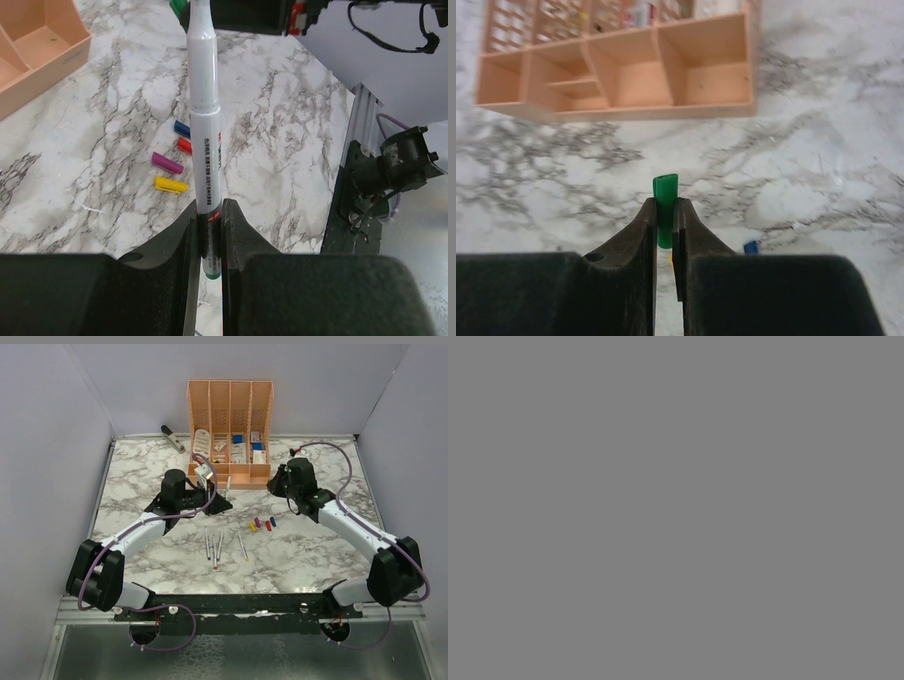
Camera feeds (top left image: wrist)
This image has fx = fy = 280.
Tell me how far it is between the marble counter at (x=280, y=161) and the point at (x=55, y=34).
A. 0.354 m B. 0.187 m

A

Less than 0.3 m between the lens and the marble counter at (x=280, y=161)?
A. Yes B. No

B

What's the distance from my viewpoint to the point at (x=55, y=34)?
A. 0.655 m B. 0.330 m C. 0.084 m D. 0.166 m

B

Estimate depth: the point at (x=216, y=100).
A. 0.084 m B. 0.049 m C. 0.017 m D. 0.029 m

A

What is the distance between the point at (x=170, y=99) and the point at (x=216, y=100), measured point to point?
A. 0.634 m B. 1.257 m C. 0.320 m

C

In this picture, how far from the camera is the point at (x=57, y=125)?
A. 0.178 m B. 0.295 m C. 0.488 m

B

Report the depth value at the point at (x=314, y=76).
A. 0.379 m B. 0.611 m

B

